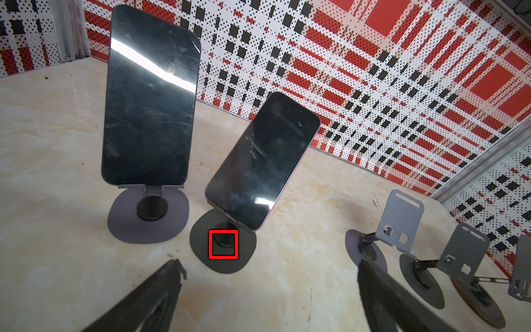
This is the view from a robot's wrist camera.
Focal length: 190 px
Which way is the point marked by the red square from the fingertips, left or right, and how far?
With respect to the gripper tips, the lateral displacement of the point marked by the red square is 5.6 cm to the left.
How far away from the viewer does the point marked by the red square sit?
The distance from the camera to the point marked by the red square is 23.2 cm.
